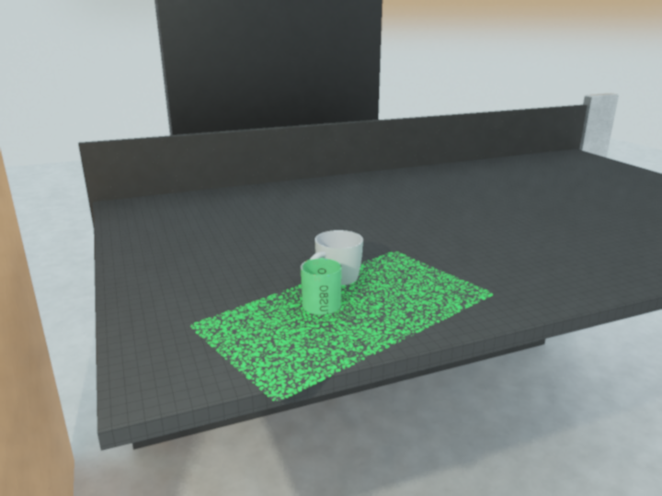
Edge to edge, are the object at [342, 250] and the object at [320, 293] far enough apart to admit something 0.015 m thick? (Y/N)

N

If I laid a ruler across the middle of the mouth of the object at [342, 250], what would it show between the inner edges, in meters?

Roughly 0.078 m

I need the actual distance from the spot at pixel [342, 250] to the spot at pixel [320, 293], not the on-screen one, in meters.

Roughly 0.103 m

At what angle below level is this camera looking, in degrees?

Roughly 23 degrees

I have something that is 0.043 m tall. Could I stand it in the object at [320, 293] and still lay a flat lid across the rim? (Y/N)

Y

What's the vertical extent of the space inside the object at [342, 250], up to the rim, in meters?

Roughly 0.069 m

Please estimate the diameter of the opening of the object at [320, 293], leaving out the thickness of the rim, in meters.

Roughly 0.060 m

